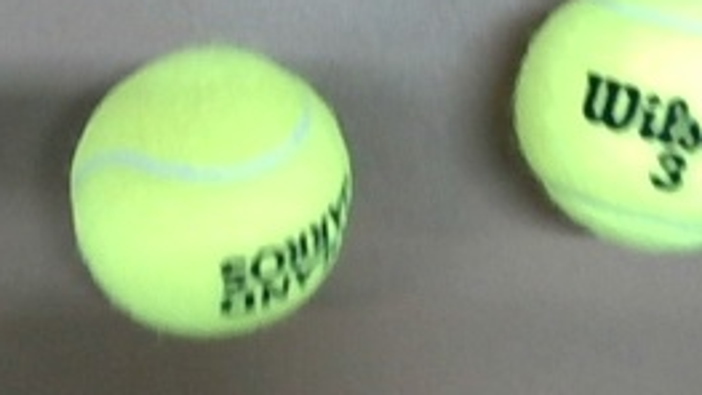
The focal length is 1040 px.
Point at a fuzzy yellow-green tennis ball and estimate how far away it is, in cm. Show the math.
Position in the image: (212, 172)
Endpoints: (212, 46), (212, 334)
Size in the image = 334 - 46 = 288 px
Physical size ~ 6.6 cm
Depth = focal length * physical size / size in the image = 1040 * 6.6 / 288 = 23.8 cm
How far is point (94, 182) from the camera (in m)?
0.230
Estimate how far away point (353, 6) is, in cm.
27.9
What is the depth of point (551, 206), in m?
0.284
